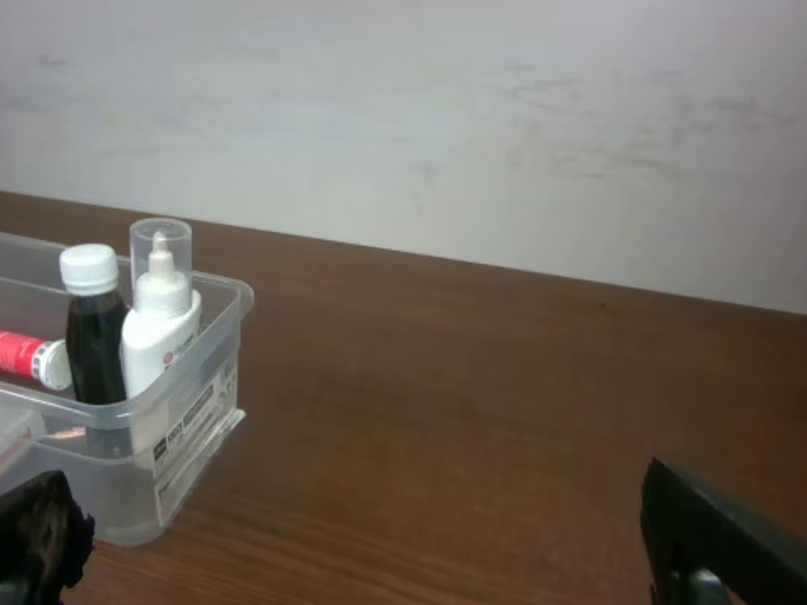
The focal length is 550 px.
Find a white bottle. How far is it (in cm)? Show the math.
Location: (160, 328)
Edges: (129, 311), (197, 331)
Size in pixels = sqrt((197 - 129)^2 + (331 - 311)^2) = 71 px
Real size ≈ 3.6 cm
Distance from the camera = focal length * real size / size in pixels = 550 * 3.6 / 71 = 27.9 cm
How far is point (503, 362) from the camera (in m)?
0.448
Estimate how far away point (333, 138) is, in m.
0.608
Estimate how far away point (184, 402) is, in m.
0.274
